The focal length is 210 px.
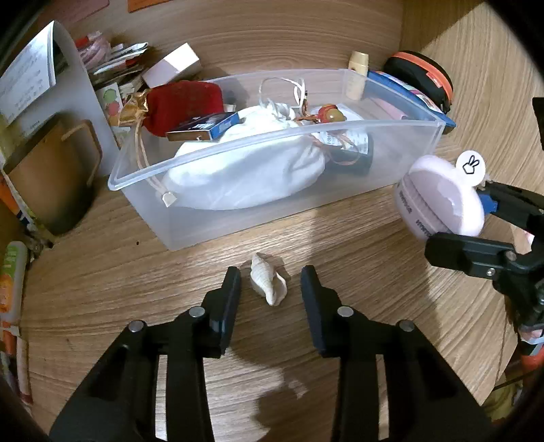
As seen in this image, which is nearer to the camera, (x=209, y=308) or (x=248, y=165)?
(x=209, y=308)

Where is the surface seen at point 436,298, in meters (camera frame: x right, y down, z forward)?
(0.120, 0.058, 0.110)

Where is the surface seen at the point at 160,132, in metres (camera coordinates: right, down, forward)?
(-0.080, -0.063, 0.126)

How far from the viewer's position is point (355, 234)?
148 millimetres

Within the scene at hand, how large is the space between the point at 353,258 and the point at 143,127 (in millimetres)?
177

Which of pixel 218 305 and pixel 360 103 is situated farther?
pixel 360 103

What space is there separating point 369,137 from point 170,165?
0.392 feet

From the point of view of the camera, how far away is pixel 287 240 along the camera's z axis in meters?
0.147

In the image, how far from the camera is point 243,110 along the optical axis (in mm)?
127

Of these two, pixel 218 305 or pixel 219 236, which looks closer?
pixel 218 305

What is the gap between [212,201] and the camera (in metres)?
0.119

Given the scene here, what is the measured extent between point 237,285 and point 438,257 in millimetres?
106

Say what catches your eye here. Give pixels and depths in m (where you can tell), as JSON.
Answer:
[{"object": "brown mug", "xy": [51, 177]}, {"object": "pink container", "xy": [439, 197], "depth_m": 0.078}, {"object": "small cream seashell", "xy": [268, 283], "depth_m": 0.112}, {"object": "white drawstring bag", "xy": [245, 170], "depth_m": 0.110}, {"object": "red pouch", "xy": [184, 105], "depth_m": 0.133}, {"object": "paper stand", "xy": [31, 75]}]

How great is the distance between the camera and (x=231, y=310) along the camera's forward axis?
0.087 m

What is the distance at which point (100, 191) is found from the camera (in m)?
0.187

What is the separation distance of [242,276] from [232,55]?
0.323m

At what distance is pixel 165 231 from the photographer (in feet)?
0.401

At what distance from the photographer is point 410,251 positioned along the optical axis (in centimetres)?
13.7
